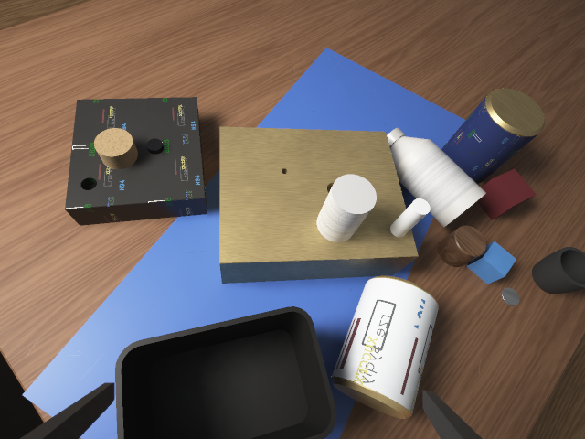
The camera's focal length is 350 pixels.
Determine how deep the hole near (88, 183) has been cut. 1.3 centimeters.
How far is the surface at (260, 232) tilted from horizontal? 0 degrees.
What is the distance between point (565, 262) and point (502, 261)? 9.8 centimeters.
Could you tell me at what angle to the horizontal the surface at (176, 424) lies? 0 degrees.
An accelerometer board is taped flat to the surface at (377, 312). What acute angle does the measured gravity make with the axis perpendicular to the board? 42 degrees.
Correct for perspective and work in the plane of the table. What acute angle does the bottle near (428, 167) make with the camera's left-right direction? 52 degrees.
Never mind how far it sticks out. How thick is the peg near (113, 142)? 3.7 centimeters.
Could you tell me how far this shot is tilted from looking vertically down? 28 degrees.
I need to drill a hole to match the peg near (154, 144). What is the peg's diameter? 1.7 centimeters.
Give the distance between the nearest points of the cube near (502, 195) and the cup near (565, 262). 6.9 centimeters.
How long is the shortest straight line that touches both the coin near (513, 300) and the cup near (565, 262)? 3.3 centimeters.
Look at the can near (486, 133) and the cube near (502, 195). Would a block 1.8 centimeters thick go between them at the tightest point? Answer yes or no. No.
